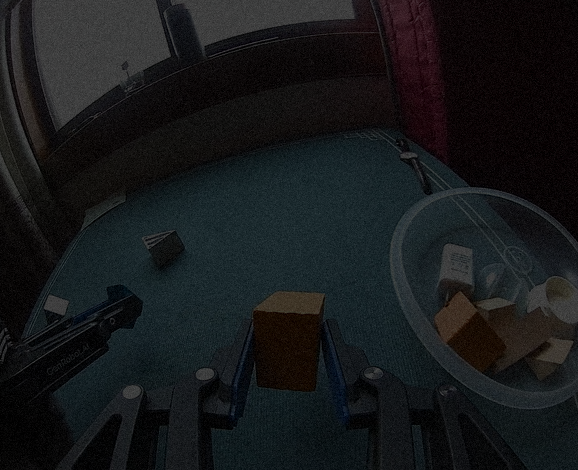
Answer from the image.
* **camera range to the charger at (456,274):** 0.162 m
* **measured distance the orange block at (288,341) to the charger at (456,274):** 0.144 m
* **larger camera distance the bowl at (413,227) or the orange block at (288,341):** the bowl
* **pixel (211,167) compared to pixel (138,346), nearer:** pixel (138,346)
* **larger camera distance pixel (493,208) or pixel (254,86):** pixel (254,86)
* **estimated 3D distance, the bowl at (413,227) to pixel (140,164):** 0.631 m
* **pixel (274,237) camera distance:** 0.280 m
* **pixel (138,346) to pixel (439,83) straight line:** 0.510 m
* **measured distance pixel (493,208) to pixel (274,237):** 0.274 m
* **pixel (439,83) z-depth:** 0.279 m
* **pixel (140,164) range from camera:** 0.555 m
